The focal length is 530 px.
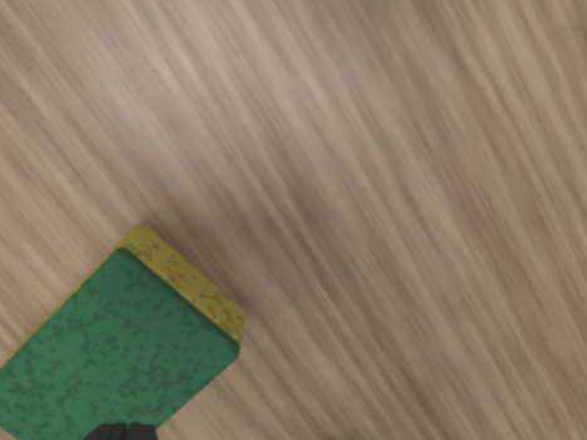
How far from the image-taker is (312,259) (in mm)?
211

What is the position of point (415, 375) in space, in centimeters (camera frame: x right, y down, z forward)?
(5.2, 6.6, 22.9)

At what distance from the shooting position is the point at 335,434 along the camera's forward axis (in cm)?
24.0

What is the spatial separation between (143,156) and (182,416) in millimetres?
117

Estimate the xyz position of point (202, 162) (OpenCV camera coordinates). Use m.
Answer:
(-0.034, -0.022, 0.197)

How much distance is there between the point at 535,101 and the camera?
19.1 cm

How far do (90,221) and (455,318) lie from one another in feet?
0.494

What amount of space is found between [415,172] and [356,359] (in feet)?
0.275

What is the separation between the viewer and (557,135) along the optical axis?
0.195 m

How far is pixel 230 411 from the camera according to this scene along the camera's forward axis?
0.235 meters

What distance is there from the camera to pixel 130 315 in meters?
0.184

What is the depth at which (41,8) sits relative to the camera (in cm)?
17.8

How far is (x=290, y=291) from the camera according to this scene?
0.216 metres

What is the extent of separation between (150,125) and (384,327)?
12.3 centimetres
